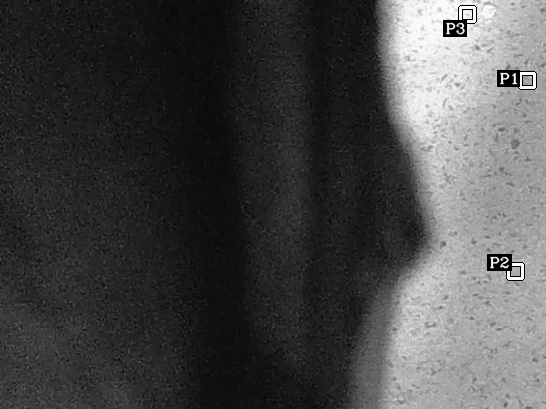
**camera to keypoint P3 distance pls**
28.4 centimeters

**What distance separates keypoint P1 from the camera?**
27.0 centimeters

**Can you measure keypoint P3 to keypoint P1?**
4.8 centimeters

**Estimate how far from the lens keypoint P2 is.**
27.1 centimeters

